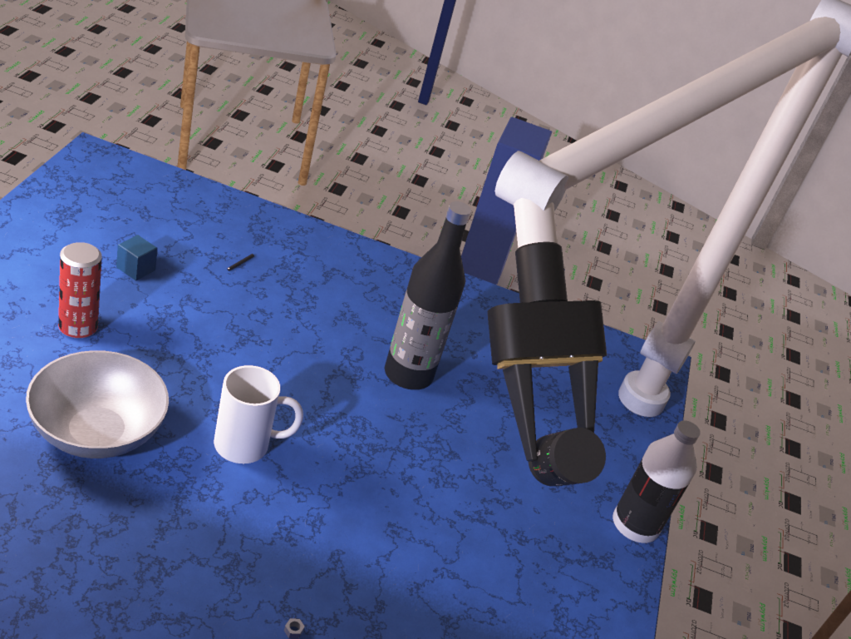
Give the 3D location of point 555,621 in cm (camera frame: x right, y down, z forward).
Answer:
(16.0, 37.1, 131.8)

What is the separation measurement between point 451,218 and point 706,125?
2.611m

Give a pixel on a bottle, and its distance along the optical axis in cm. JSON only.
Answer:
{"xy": [568, 458], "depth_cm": 107.8}

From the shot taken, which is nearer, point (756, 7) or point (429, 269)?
point (429, 269)

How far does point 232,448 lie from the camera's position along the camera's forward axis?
1.374 m

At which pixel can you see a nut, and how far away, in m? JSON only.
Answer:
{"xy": [296, 624], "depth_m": 1.223}

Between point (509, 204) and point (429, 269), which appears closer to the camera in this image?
point (429, 269)

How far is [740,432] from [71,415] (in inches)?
83.84

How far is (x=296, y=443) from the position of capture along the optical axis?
143.9cm

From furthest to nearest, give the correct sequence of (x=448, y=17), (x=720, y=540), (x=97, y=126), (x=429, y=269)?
1. (x=448, y=17)
2. (x=97, y=126)
3. (x=720, y=540)
4. (x=429, y=269)

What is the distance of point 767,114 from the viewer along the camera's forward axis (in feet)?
11.919

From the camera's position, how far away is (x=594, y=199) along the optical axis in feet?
12.491

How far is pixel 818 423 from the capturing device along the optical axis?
10.271 feet

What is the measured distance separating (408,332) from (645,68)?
2.613 meters

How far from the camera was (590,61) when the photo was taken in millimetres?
3941

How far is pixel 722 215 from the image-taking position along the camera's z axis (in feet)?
4.871

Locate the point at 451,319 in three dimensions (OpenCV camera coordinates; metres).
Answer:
(0.037, -0.001, 1.508)

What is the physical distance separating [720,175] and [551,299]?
2.879 m

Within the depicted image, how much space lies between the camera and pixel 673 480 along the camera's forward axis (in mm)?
1371
